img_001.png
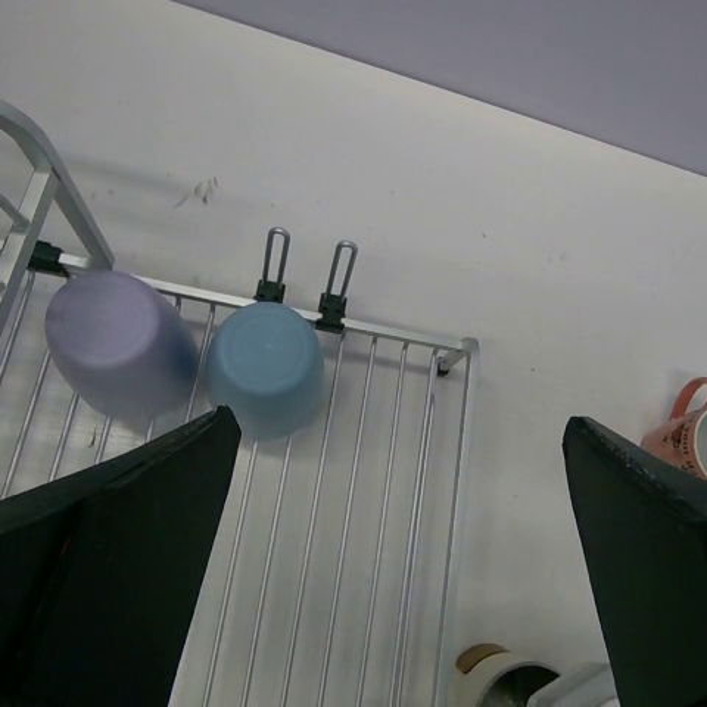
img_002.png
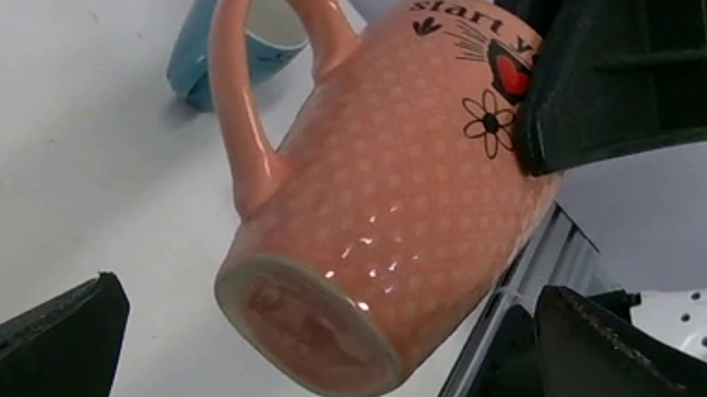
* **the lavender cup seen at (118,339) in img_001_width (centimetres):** 6.9
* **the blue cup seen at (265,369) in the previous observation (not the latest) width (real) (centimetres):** 6.2
